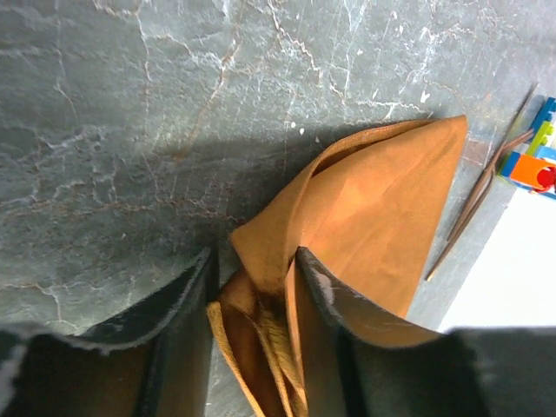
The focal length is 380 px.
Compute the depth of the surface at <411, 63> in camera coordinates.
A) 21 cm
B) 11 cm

A

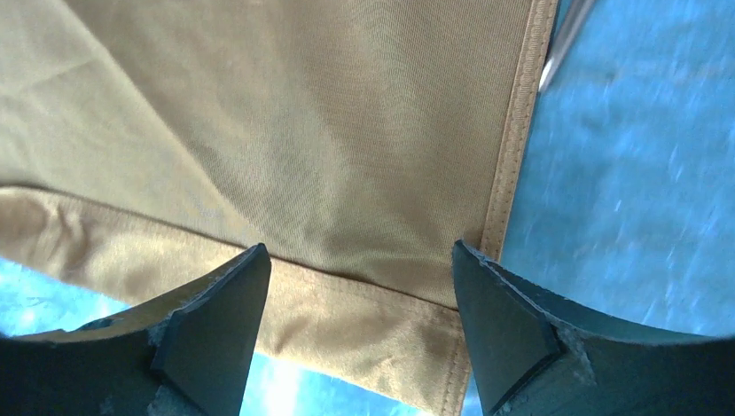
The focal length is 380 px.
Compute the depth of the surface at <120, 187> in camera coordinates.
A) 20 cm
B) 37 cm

A

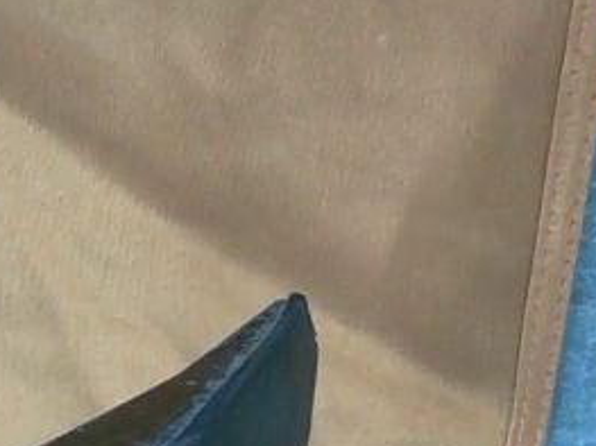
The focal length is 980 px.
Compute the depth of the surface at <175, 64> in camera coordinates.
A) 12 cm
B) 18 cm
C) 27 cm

B

